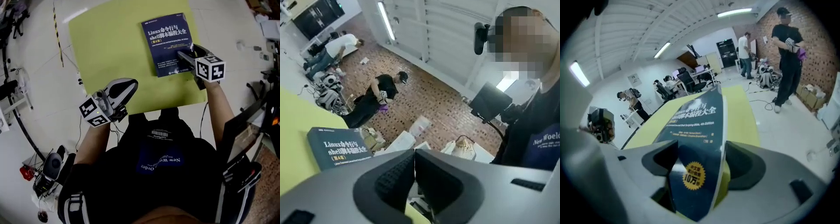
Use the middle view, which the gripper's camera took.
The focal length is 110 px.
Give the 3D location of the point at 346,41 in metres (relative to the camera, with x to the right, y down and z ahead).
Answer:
(-1.677, -1.560, 1.792)

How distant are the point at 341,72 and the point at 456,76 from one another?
12.868 feet

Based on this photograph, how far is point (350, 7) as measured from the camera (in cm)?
443.6

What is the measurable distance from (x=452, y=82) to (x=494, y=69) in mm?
1151

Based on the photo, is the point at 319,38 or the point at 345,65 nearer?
the point at 345,65

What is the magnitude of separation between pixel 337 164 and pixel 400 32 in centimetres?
384.2

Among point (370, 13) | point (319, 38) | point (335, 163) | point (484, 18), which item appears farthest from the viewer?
point (319, 38)

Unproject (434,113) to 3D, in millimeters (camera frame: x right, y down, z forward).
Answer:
(357, 38, 2633)

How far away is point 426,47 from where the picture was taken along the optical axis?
107.14 inches

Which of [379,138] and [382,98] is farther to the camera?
[379,138]

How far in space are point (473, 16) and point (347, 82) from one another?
4006 mm

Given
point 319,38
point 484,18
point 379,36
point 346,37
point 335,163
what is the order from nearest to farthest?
point 335,163
point 484,18
point 346,37
point 379,36
point 319,38

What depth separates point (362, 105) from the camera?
1.50 meters

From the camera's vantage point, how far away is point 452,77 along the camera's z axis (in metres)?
2.90

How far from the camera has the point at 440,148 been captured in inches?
93.50

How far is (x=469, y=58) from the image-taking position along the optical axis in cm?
217.0

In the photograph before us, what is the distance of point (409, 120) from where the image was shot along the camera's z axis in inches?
103.88

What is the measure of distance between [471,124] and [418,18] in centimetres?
273.0

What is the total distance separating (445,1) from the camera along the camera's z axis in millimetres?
1298

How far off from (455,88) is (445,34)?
1.39m

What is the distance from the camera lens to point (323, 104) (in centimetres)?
163.9

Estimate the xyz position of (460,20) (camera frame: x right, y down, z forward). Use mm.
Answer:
(794, -1656, 1492)
